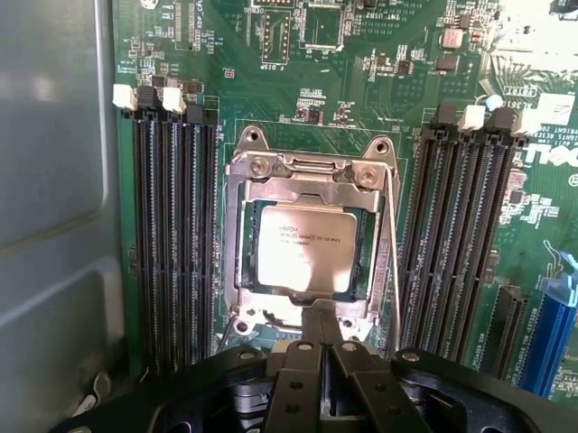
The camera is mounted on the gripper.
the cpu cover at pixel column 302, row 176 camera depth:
15cm
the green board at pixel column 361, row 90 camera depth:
15cm
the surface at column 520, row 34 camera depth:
14cm
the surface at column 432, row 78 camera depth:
14cm
